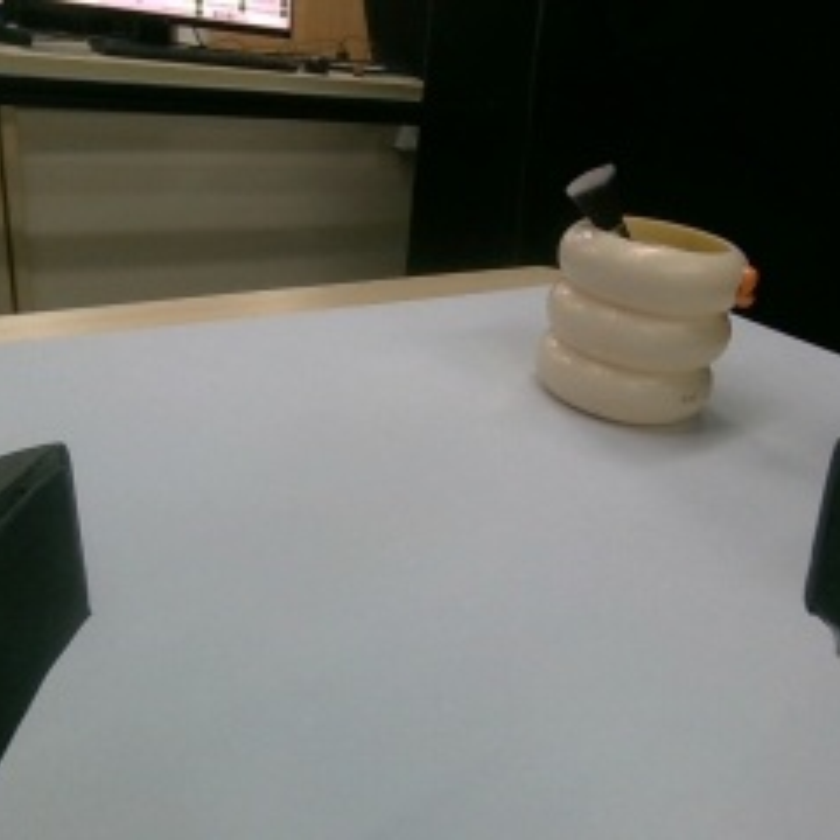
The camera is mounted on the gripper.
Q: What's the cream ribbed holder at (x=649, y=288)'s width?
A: 9.7cm.
